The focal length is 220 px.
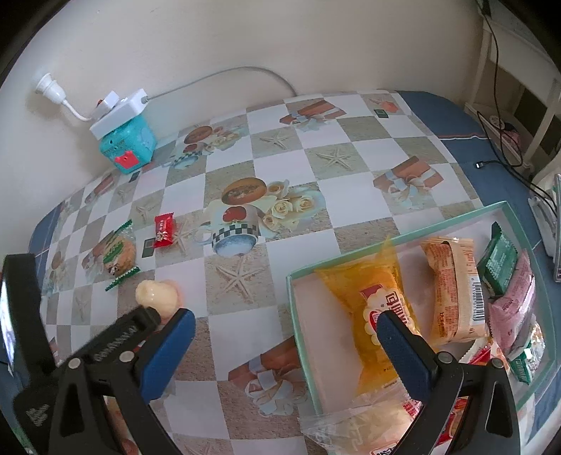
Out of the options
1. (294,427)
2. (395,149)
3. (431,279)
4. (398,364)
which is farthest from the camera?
(395,149)

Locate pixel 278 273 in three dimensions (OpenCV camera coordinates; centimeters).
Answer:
(-0.1, 4.2, 19.4)

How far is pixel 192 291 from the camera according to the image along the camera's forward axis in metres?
0.197

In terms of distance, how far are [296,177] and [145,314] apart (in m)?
0.205

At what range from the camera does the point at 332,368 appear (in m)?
0.144

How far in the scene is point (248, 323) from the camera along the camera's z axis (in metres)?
0.175

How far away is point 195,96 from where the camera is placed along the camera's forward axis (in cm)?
31.3

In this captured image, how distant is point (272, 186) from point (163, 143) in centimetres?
26.1

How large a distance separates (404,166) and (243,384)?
0.297 m

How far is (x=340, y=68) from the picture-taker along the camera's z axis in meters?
0.313

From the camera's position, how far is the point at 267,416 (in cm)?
13.0

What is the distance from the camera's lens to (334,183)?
0.236m

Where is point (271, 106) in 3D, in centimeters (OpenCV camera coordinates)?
(-1.6, -21.1, 33.6)

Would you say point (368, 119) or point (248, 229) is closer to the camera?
point (248, 229)

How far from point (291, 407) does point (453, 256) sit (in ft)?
0.597

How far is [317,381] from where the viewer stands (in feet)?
0.457

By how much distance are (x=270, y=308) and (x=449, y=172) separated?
284 millimetres

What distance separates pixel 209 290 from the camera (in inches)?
7.67

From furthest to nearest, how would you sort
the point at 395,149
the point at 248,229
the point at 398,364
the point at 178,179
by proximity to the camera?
the point at 178,179, the point at 395,149, the point at 248,229, the point at 398,364

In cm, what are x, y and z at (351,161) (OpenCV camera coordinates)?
(8.6, -8.2, 25.0)

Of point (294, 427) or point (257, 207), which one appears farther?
point (257, 207)

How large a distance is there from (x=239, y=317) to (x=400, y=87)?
0.511 meters

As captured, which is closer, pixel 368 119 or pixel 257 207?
pixel 257 207
